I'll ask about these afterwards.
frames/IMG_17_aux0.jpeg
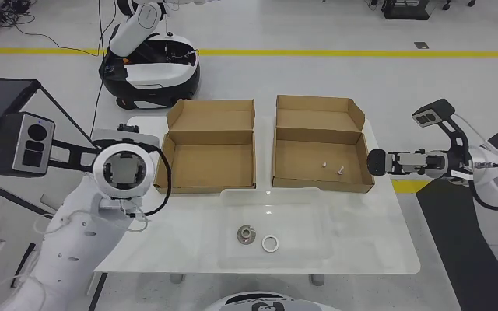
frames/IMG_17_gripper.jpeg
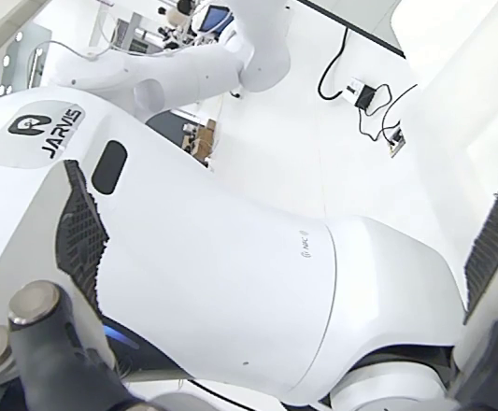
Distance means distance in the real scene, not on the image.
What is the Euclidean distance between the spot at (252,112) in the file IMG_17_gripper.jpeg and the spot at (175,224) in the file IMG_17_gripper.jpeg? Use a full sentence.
The actual distance between the spot at (252,112) in the file IMG_17_gripper.jpeg and the spot at (175,224) in the file IMG_17_gripper.jpeg is close to 378.6 cm.

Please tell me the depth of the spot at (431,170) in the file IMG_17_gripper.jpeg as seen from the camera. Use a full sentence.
Relative to the camera, the spot at (431,170) in the file IMG_17_gripper.jpeg sits at a depth of 56.7 cm.

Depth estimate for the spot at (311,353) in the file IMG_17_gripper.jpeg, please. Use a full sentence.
The camera is separated from the spot at (311,353) in the file IMG_17_gripper.jpeg by 48.3 cm.

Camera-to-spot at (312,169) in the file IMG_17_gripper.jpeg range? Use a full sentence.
Relative to the camera, the spot at (312,169) in the file IMG_17_gripper.jpeg sits at a depth of 264.0 cm.

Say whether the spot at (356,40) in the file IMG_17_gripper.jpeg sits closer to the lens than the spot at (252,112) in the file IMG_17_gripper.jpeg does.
yes

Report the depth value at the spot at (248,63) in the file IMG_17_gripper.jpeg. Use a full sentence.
The camera is separated from the spot at (248,63) in the file IMG_17_gripper.jpeg by 66.0 cm.

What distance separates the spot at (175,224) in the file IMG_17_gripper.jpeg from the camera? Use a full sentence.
Relative to the camera, the spot at (175,224) in the file IMG_17_gripper.jpeg sits at a depth of 45.0 cm.

